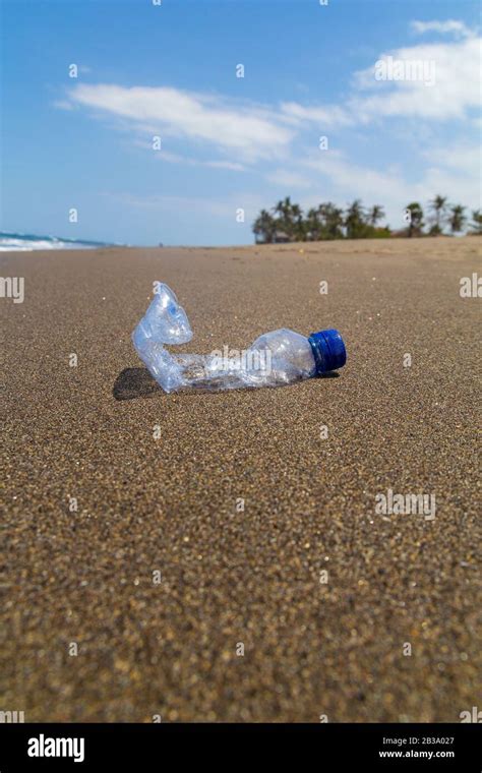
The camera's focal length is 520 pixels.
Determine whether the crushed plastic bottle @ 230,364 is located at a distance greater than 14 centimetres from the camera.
yes
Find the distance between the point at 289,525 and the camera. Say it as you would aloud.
twenty centimetres
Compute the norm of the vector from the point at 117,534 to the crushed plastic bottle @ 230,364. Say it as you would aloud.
seventeen centimetres
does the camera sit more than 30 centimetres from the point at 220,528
no
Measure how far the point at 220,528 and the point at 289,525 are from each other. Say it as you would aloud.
three centimetres
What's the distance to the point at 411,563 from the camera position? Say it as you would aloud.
eighteen centimetres
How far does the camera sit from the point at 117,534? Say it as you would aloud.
nineteen centimetres
